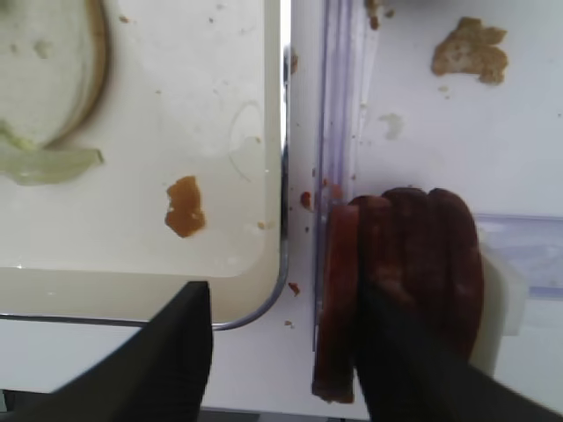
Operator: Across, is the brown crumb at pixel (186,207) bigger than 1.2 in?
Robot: no
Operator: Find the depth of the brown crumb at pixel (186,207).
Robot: 17.8 cm
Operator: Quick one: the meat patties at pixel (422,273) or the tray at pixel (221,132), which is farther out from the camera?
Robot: the tray
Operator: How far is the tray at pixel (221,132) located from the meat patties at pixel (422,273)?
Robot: 9.2 cm
